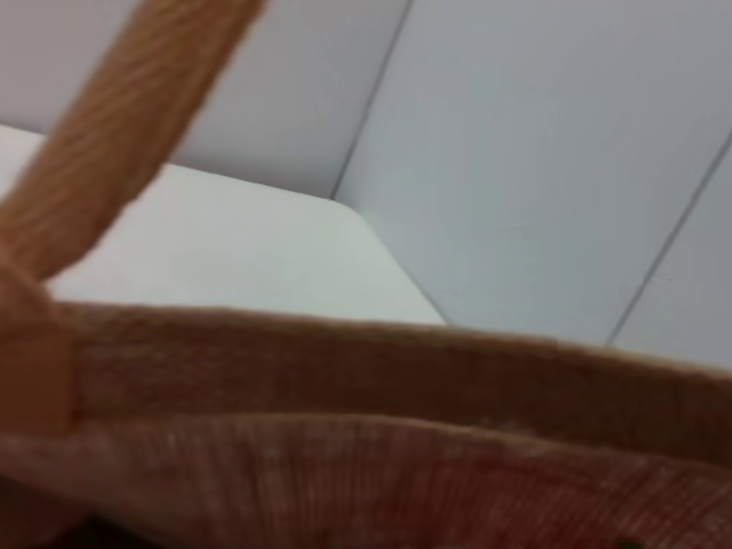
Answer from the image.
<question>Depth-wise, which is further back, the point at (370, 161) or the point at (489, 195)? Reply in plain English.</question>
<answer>That would be the point at (370, 161).</answer>
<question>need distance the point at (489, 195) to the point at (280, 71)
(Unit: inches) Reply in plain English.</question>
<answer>They're about 10.3 in apart.</answer>
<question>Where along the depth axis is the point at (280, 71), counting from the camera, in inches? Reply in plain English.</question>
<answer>30.2 in or so.</answer>
